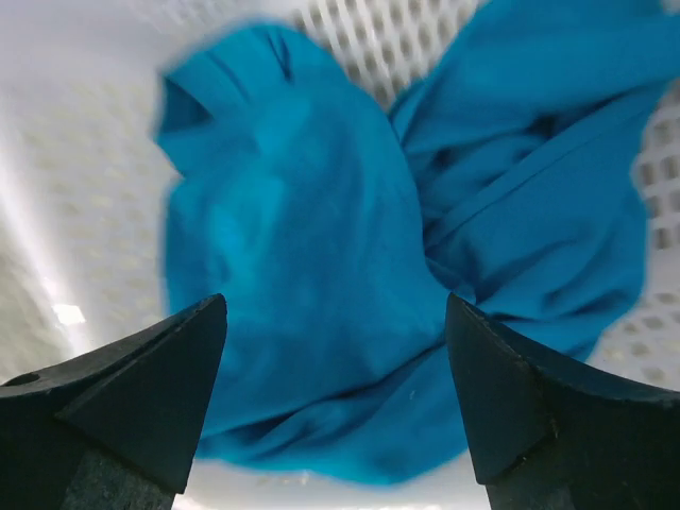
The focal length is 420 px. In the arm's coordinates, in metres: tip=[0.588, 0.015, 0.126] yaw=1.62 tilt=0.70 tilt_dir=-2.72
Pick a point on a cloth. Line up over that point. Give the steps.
Cloth: pixel (336, 217)
Spot straight below the gripper: (366, 272)
Error right in the image ≈ -0.015 m
Error up in the image ≈ 0.024 m
Image right, in the arm's axes = (cos(yaw), sin(yaw)) = (cos(1.62), sin(1.62)) = (-0.049, 0.999)
Image up, in the arm's axes = (-sin(yaw), cos(yaw)) = (-0.999, -0.049)
Move = error right × image right + error up × image up = -0.015 × (-0.049, 0.999) + 0.024 × (-0.999, -0.049) = (-0.023, -0.016) m
New position = tip + move = (0.588, 0.015) + (-0.023, -0.016) = (0.565, -0.001) m
Distance to move = √((-0.023)² + (-0.016)²) = 0.028 m
Lined up before the move (within 0.02 m)? 0.028 ≥ 0.02, so no
